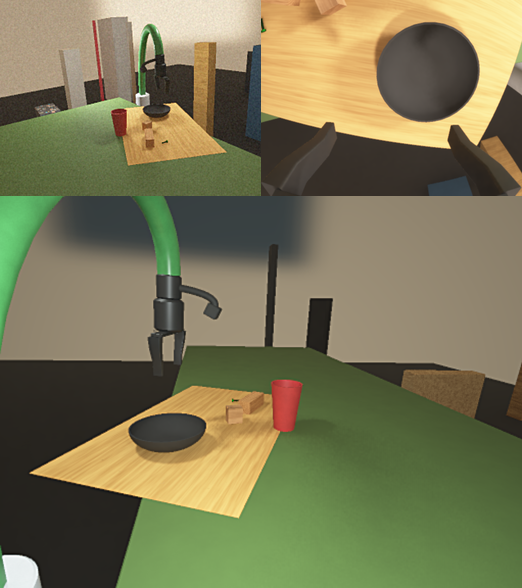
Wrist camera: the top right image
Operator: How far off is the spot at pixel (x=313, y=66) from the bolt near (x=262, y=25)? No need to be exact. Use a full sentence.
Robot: The spot at pixel (x=313, y=66) lies at a distance from the bolt near (x=262, y=25) of about 0.13 metres.
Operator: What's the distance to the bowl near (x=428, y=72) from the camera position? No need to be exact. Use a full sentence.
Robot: The range from the camera to the bowl near (x=428, y=72) is 0.25 metres.
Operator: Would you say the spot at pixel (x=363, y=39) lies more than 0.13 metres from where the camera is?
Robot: Yep.
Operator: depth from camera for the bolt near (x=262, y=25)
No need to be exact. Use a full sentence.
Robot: Relative to the camera, the bolt near (x=262, y=25) sits at a depth of 0.21 metres.
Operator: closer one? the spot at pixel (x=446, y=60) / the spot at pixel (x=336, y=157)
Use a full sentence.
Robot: Comparing how far the spot at pixel (x=446, y=60) and the spot at pixel (x=336, y=157) are from the camera, the nearer is the spot at pixel (x=446, y=60).
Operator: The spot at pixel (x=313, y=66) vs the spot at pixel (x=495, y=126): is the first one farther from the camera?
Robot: Nope.
